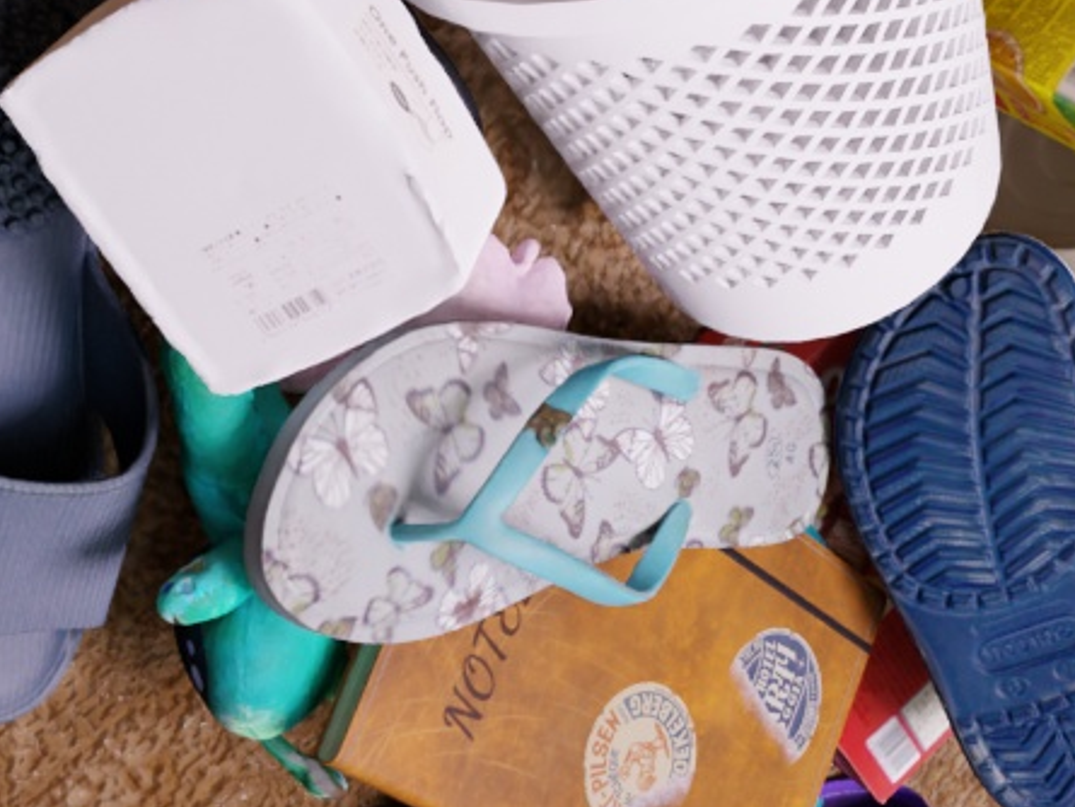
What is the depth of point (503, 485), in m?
0.710
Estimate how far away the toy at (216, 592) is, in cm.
72.4
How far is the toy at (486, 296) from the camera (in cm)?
76.7
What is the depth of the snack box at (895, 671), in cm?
94.1
